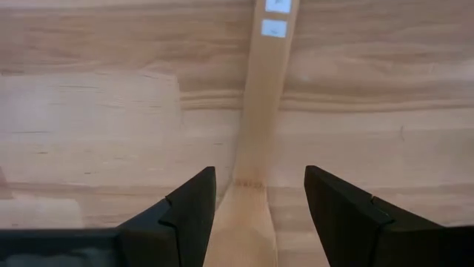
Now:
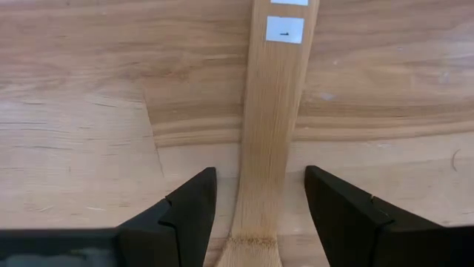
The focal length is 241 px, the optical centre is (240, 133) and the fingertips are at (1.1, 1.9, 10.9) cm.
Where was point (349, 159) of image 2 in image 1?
[321, 126]
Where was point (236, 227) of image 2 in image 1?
[235, 173]
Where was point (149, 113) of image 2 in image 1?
[179, 85]
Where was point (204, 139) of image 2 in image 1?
[217, 105]
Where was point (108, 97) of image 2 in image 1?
[153, 71]
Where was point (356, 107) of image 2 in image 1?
[326, 86]
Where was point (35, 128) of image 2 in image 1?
[102, 90]
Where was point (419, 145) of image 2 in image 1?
[375, 119]
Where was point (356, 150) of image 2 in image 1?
[327, 119]
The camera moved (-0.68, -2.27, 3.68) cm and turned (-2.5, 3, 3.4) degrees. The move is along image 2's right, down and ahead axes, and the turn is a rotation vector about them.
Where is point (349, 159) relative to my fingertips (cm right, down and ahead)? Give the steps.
In image 1: (321, 126)
Lens distortion: small
Corrected for the turn = (321, 126) rotated by (2.5, -3, -3.4) degrees = (307, 111)
Disparity in y = 111 - 159 = -48 px
Pixels from centre = 111 - 133 = -22 px
Depth = (focal length × move down - pixels from centre × move ahead) / disparity = (241 × (-2.27) - (-22) × 3.68) / (-48) = (-547.07 - (-80.96)) / (-48) = -466.11 / (-48) = 9.7 cm
Right of the camera = (x - centre x) × depth / focal length = (349 - 240) × 9.7 / 241 = 4.4 cm
Down from the camera = (y - centre y) × depth / focal length = (159 - 133) × 9.7 / 241 = 1.0 cm
From the fingertips = (right, down, depth) - fingertips = (4.4, 1.0, 9.7) - (1.1, 1.9, 10.9) = (3.3, -0.9, -1.2) cm
Would closing now pinch that exact spot? maybe
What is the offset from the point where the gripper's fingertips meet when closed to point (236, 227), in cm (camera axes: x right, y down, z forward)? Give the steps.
In image 1: (235, 173)
Lens distortion: small
Corrected for the turn = (235, 173) rotated by (2.5, -3, -3.4) degrees = (224, 163)
Disparity in y = 163 - 227 = -64 px
Pixels from centre = 163 - 133 = 30 px
Depth = (focal length × move down - pixels from centre × move ahead) / disparity = (241 × (-2.27) - 30 × 3.68) / (-64) = (-547.07 - 110.4) / (-64) = -657.47 / (-64) = 10.3 cm
Right of the camera = (x - centre x) × depth / focal length = (236 - 240) × 10.3 / 241 = -0.2 cm
Down from the camera = (y - centre y) × depth / focal length = (227 - 133) × 10.3 / 241 = 4.0 cm
From the fingertips = (right, down, depth) - fingertips = (-0.2, 4.0, 10.3) - (1.1, 1.9, 10.9) = (-1.3, 2.1, -0.6) cm
Would closing now pinch that exact spot? no
